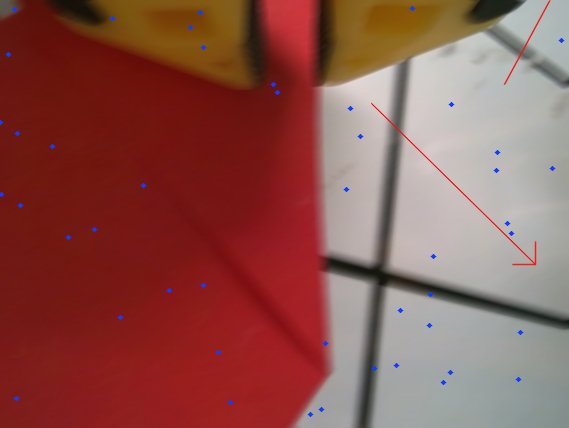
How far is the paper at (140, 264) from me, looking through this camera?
8.0 centimetres
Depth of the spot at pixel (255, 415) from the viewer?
8.7 centimetres
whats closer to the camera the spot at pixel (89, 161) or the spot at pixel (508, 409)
The spot at pixel (89, 161)
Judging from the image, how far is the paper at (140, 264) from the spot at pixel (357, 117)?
6.9 centimetres
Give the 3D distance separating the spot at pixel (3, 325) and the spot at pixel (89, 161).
3.1 centimetres
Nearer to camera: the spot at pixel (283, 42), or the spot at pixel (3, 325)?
The spot at pixel (3, 325)
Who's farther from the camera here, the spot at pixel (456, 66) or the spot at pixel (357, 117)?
The spot at pixel (456, 66)
